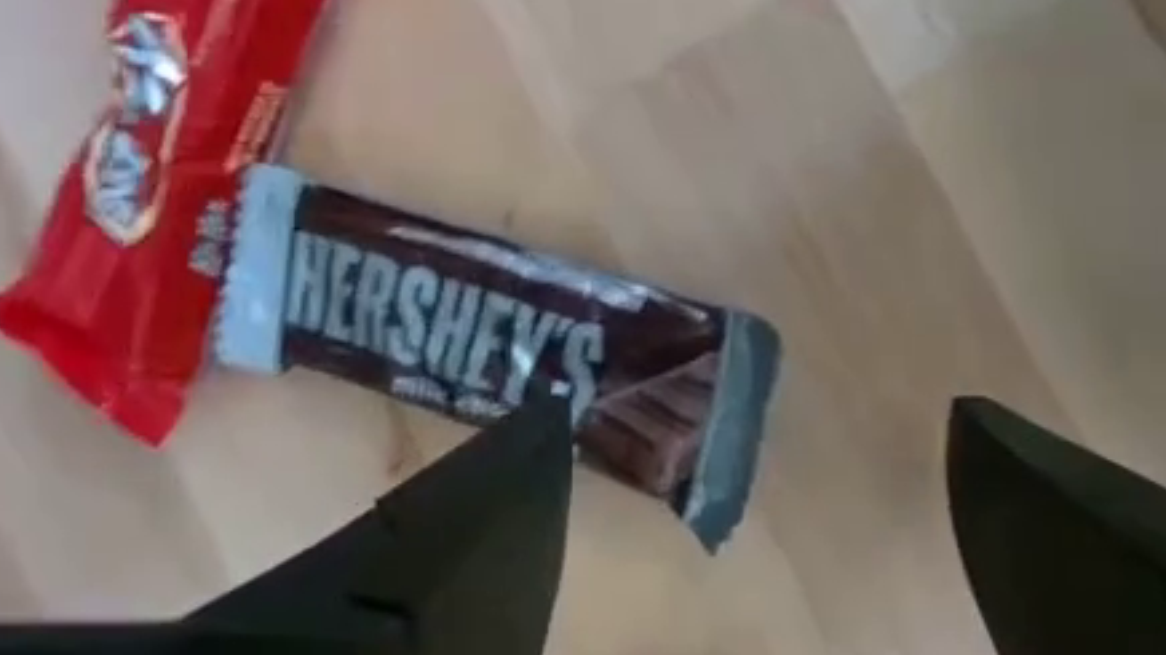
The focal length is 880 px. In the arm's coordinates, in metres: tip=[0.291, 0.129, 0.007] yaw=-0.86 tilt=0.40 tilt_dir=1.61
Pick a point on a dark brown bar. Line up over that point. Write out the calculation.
Dark brown bar: pixel (496, 351)
Spot straight below the gripper: (807, 416)
Offset right in the image ~ -0.042 m
Offset up in the image ~ 0.009 m
Image right, in the arm's axes = (cos(yaw), sin(yaw)) = (cos(-0.86), sin(-0.86)) = (0.652, -0.758)
Image up, in the arm's axes = (-sin(yaw), cos(yaw)) = (0.758, 0.652)
Move = offset right * image right + offset up * image up = -0.042 * (0.652, -0.758) + 0.009 * (0.758, 0.652) = (-0.021, 0.038) m
Target = tip + move = (0.291, 0.129) + (-0.021, 0.038) = (0.270, 0.167) m
Distance to move = sqrt((-0.021)**2 + 0.038**2) = 0.043 m
Lined up before moving (within 0.02 m)? 0.043 >= 0.02, so no
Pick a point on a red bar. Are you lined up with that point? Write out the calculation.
Red bar: pixel (164, 116)
Spot straight below the gripper: (807, 416)
Offset right in the image ~ -0.092 m
Offset up in the image ~ 0.042 m
Image right, in the arm's axes = (cos(yaw), sin(yaw)) = (cos(-0.86), sin(-0.86)) = (0.652, -0.758)
Image up, in the arm's axes = (-sin(yaw), cos(yaw)) = (0.758, 0.652)
Move = offset right * image right + offset up * image up = -0.092 * (0.652, -0.758) + 0.042 * (0.758, 0.652) = (-0.028, 0.097) m
Target = tip + move = (0.291, 0.129) + (-0.028, 0.097) = (0.263, 0.226) m
Distance to move = sqrt((-0.028)**2 + 0.097**2) = 0.101 m
Lined up (within 0.02 m)? 0.101 >= 0.02, so no
